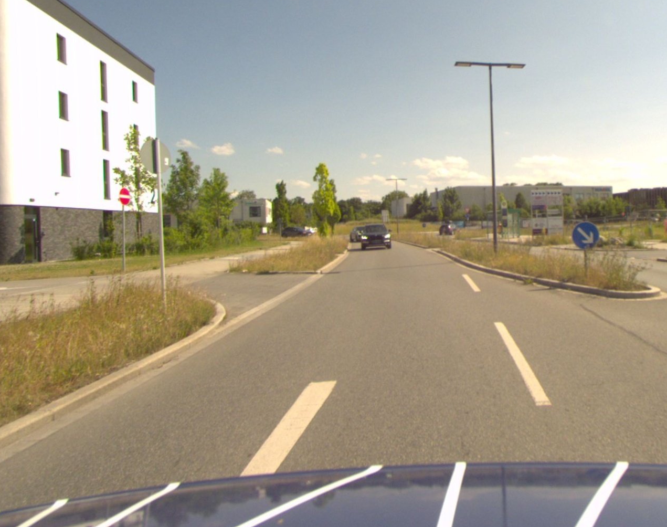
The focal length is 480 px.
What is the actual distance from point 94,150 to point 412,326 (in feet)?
104

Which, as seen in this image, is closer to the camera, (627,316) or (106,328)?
(627,316)

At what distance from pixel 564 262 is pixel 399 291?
12.8 feet

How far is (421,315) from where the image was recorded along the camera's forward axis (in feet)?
27.0

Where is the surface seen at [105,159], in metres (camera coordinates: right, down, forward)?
(-13.89, -6.84, 35.44)

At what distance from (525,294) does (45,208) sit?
27.4m

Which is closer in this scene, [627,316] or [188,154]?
[627,316]

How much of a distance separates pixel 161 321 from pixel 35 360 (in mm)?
2269

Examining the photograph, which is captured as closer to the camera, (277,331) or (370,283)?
(277,331)

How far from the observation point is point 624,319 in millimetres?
6488

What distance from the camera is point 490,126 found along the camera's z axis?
15863 mm

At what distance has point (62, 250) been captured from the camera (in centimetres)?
3105

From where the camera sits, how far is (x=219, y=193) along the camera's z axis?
41617mm

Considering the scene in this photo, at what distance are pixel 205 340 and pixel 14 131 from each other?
2471 cm

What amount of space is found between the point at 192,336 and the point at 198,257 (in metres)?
17.9

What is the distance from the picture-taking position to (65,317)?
8922 mm

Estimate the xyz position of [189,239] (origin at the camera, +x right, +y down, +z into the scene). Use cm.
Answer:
(-739, -142, 2953)

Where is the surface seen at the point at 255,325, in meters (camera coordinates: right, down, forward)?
(-1.15, 1.00, 8.74)

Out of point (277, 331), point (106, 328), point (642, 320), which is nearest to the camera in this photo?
point (642, 320)

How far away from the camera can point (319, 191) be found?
115 ft

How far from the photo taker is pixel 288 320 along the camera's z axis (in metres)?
8.99

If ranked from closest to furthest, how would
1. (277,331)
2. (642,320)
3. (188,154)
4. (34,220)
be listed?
(642,320), (277,331), (34,220), (188,154)

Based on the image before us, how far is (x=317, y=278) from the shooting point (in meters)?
15.0
